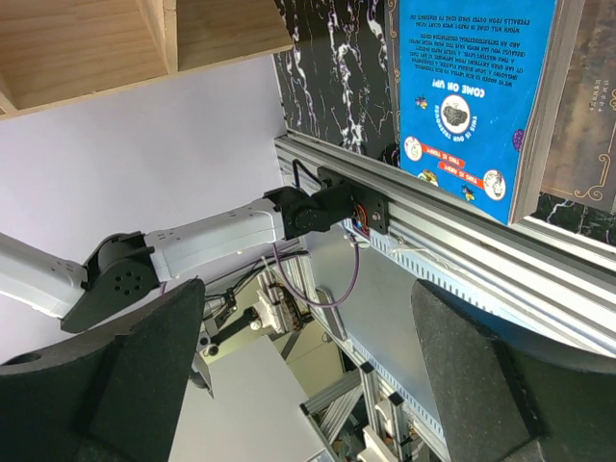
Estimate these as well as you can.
> What's the forward offset of the blue cover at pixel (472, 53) from the fingertips along the tool axis?
17.6 cm
> In the direction the gripper is pointing, how far off is the brown book at pixel (580, 168)?
10.9 cm
> Exercise: find the lateral displacement from the fingertips to the blue cover.
11.1 cm right
